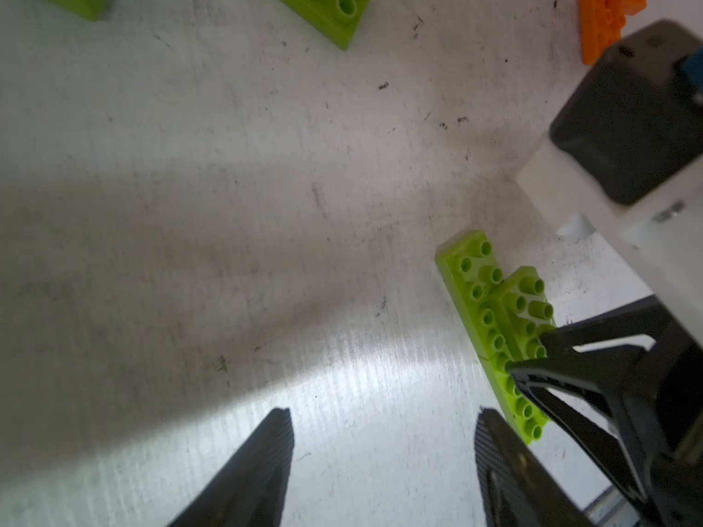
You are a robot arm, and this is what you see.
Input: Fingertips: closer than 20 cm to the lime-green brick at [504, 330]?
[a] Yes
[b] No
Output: [a]
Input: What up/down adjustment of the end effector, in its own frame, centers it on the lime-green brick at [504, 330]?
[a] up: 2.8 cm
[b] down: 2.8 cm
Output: [b]
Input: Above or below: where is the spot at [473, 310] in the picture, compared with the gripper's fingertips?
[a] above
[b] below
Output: [a]
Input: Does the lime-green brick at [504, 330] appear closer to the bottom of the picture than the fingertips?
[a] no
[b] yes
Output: [a]
